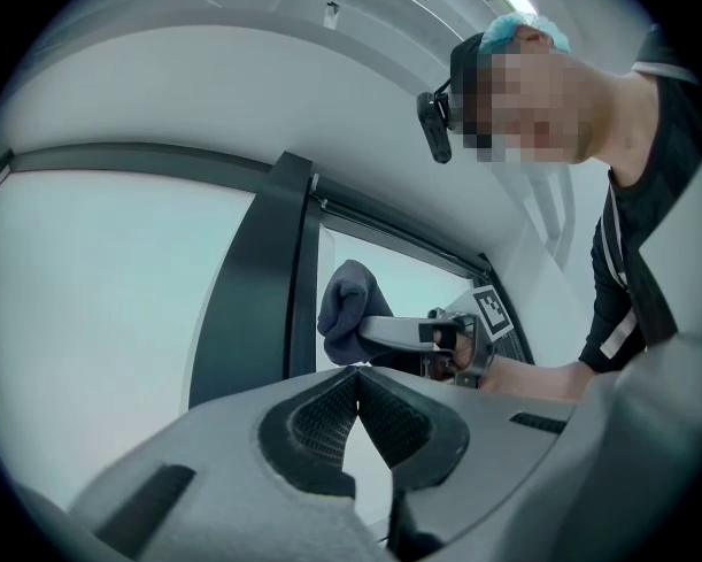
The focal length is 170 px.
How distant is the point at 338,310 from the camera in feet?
0.516

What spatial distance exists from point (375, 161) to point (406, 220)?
0.576 feet

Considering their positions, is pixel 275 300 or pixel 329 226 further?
pixel 329 226

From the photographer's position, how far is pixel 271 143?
0.329m

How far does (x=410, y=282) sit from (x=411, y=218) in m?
0.191

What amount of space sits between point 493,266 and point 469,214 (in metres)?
0.330

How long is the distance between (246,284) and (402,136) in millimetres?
466

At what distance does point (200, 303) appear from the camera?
10.00 inches

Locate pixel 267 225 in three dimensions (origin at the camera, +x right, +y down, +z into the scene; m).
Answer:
(-0.113, -0.075, 0.216)

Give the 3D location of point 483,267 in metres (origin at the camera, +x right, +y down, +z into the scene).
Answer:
(0.558, -0.059, 0.625)

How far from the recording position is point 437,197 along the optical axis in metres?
0.491

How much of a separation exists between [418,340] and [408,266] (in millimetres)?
418

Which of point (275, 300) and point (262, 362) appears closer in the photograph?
point (262, 362)

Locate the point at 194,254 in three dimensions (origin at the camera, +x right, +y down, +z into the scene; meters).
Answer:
(-0.312, -0.053, 0.277)

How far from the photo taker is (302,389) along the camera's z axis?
75 mm

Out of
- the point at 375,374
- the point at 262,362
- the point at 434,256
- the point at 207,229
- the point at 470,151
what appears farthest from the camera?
the point at 434,256

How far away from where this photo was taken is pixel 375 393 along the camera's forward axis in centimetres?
8.5

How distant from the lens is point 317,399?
0.068 meters

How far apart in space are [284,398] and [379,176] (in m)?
0.511

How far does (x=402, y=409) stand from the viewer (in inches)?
2.59

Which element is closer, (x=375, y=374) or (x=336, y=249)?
(x=375, y=374)

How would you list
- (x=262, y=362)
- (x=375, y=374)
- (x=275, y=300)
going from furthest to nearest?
(x=275, y=300) > (x=262, y=362) > (x=375, y=374)

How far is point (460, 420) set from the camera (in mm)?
48
